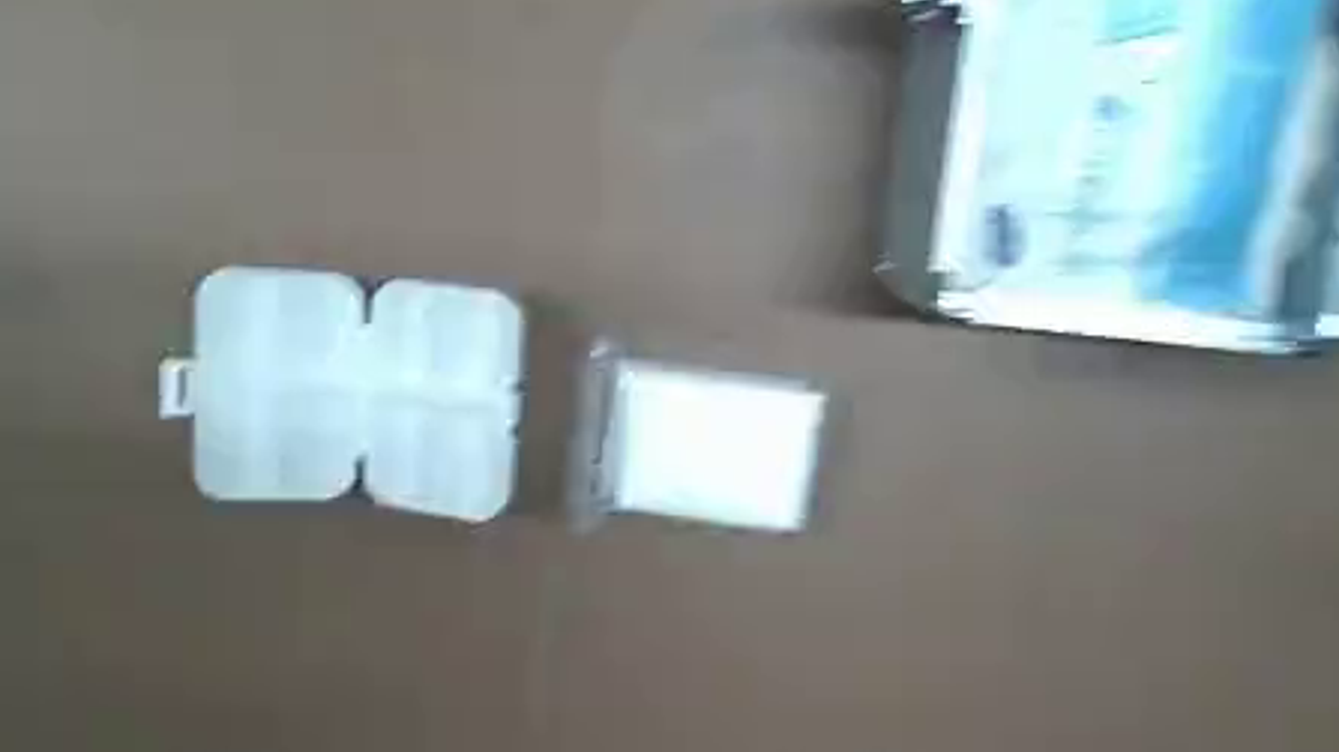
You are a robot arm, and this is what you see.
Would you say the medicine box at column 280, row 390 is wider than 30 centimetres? No.
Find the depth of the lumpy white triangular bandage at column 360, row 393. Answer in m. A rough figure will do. ~0.56 metres.
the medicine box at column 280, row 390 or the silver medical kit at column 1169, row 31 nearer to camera The silver medical kit.
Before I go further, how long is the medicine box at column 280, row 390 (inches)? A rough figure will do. ~7 inches.
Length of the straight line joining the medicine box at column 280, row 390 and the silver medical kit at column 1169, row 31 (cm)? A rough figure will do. ~42 centimetres.
